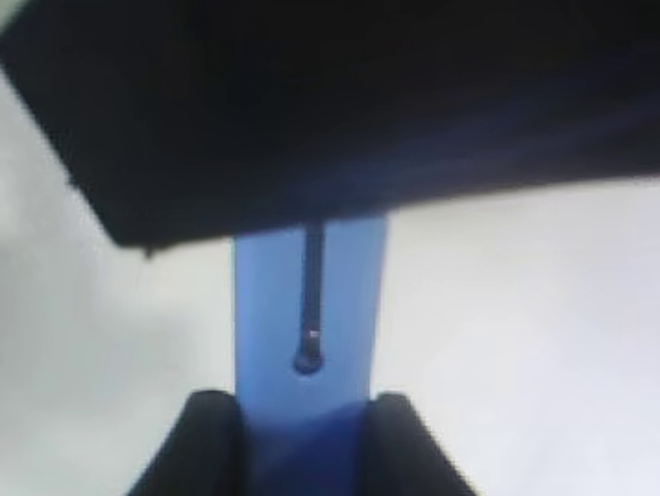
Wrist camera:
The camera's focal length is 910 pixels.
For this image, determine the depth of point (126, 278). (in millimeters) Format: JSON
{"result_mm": 341}

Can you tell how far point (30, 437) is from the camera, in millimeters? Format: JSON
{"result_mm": 333}

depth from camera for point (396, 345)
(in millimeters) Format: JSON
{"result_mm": 338}

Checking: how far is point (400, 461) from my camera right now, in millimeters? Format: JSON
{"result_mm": 98}

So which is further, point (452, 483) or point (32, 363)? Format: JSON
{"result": "point (32, 363)"}

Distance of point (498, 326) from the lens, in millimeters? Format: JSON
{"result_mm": 339}

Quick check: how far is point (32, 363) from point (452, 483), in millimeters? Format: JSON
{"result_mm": 273}

